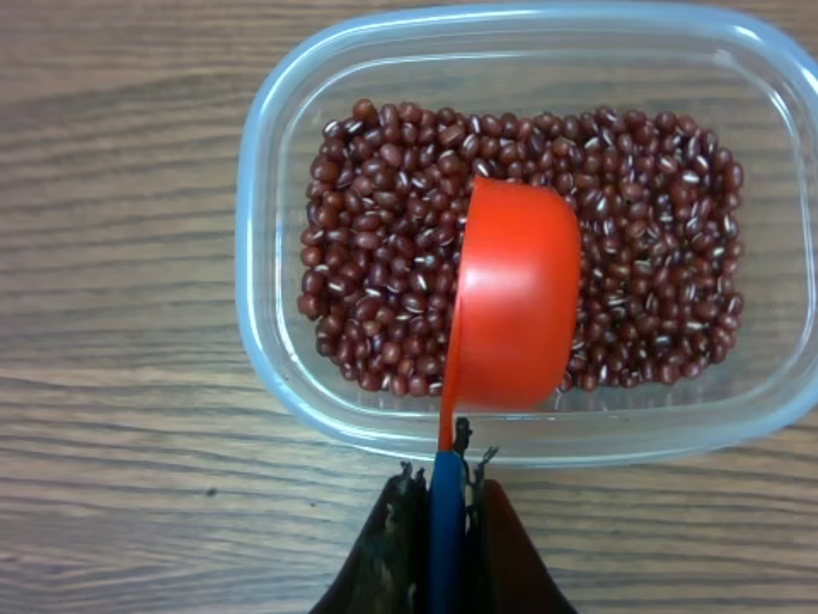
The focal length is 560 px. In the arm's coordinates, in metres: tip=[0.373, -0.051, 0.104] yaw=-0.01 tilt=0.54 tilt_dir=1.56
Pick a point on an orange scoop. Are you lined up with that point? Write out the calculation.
Orange scoop: pixel (513, 323)
Going straight down, the gripper lands at: (463, 430)
Error right in the image ≈ 0.012 m
Error up in the image ≈ 0.034 m
Image right, in the arm's axes = (cos(yaw), sin(yaw)) = (cos(-0.01), sin(-0.01)) = (1.000, -0.010)
Image up, in the arm's axes = (-sin(yaw), cos(yaw)) = (0.010, 1.000)
Move = error right × image right + error up × image up = 0.012 × (1.000, -0.010) + 0.034 × (0.010, 1.000) = (0.012, 0.034) m
New position = tip + move = (0.373, -0.051) + (0.012, 0.034) = (0.385, -0.017) m
Length of the move = √(0.012² + 0.034²) = 0.036 m
Lined up (within 0.02 m)? 0.036 ≥ 0.02, so no
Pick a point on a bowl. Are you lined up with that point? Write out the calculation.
Bowl: pixel (442, 60)
Going straight down, the gripper lands at: (463, 430)
Error right in the image ≈ -0.006 m
Error up in the image ≈ 0.112 m
Image right, in the arm's axes = (cos(yaw), sin(yaw)) = (cos(-0.01), sin(-0.01)) = (1.000, -0.010)
Image up, in the arm's axes = (-sin(yaw), cos(yaw)) = (0.010, 1.000)
Move = error right × image right + error up × image up = -0.006 × (1.000, -0.010) + 0.112 × (0.010, 1.000) = (-0.005, 0.112) m
New position = tip + move = (0.373, -0.051) + (-0.005, 0.112) = (0.368, 0.061) m
Length of the move = √((-0.005)² + 0.112²) = 0.112 m
Lined up (within 0.02 m)? 0.112 ≥ 0.02, so no
